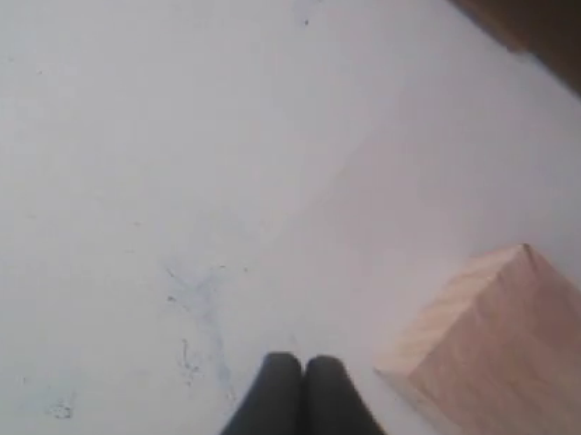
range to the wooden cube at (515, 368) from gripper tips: 11.8 cm.
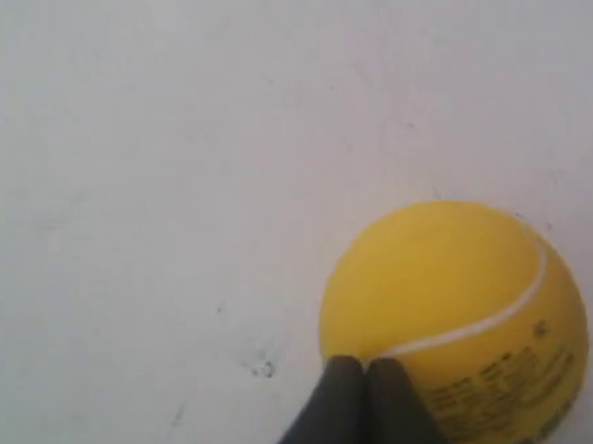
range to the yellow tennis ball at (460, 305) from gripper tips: 2.9 cm.
